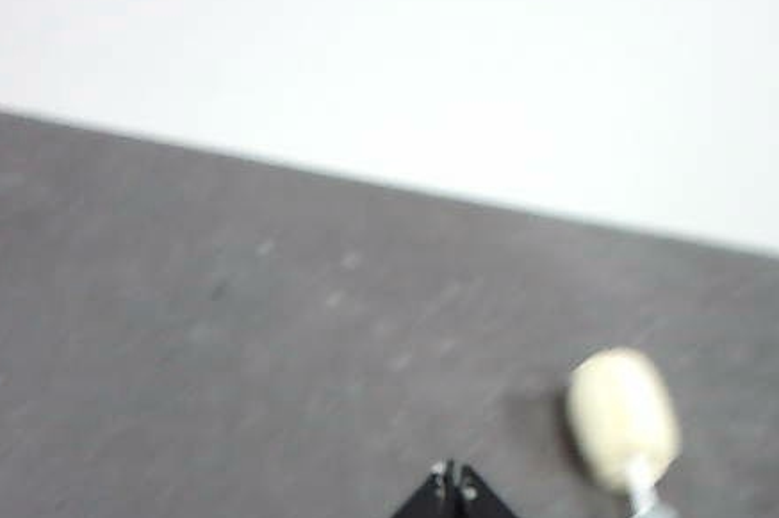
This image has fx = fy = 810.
which way to nudge the arm for the cup brush at x=628, y=437, left or right -> right
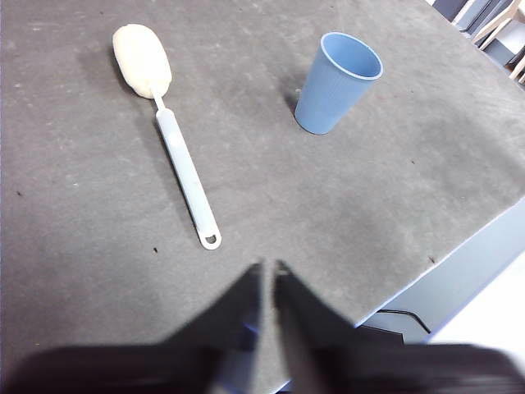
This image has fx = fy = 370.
which way to nudge the arm for the cup at x=336, y=82, left or right -> right
